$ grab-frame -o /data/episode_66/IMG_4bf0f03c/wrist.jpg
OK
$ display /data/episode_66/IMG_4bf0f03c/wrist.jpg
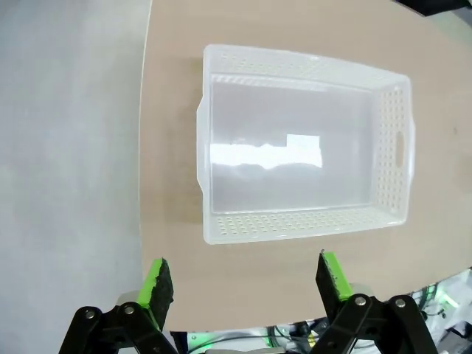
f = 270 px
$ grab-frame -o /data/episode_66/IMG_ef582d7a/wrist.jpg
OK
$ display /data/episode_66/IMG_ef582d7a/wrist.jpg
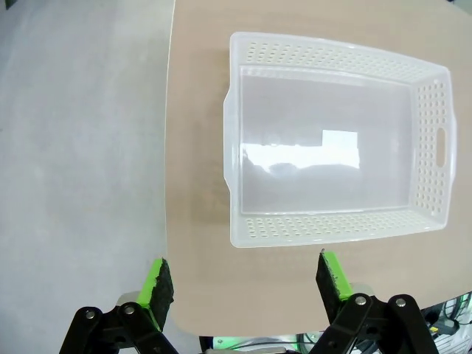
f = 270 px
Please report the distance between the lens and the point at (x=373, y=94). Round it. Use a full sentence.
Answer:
The picture puts the point at (x=373, y=94) at a depth of 32 cm.
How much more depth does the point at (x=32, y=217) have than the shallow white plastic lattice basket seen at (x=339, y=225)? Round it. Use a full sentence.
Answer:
The difference in camera distance, the point at (x=32, y=217) minus the shallow white plastic lattice basket seen at (x=339, y=225), is 86 cm.
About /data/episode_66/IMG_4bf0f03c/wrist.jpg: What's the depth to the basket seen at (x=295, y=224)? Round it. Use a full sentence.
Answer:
The z-distance from the camera to the basket seen at (x=295, y=224) is 33 cm.
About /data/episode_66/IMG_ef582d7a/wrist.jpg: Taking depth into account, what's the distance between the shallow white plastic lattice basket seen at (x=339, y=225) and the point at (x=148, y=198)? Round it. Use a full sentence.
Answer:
The Euclidean distance from the shallow white plastic lattice basket seen at (x=339, y=225) to the point at (x=148, y=198) measures 101 cm.
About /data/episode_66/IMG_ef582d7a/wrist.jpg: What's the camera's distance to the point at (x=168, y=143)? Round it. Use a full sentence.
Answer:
The z-distance from the camera to the point at (x=168, y=143) is 32 cm.
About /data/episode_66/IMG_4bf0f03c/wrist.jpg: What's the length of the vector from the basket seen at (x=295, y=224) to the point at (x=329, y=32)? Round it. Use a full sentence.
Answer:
The distance of the basket seen at (x=295, y=224) from the point at (x=329, y=32) is about 29 cm.
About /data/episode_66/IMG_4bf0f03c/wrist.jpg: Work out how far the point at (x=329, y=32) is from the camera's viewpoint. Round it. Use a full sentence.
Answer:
The camera's distance to the point at (x=329, y=32) comes out to 34 cm.
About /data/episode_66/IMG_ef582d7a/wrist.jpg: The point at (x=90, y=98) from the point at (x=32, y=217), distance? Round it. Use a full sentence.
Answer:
From the point at (x=90, y=98) to the point at (x=32, y=217) it is 74 cm.
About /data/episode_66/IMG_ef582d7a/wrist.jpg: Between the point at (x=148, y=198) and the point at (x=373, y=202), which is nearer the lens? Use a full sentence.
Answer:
In the comparison between the point at (x=373, y=202) and the point at (x=148, y=198), the closer to the camera is the point at (x=373, y=202).
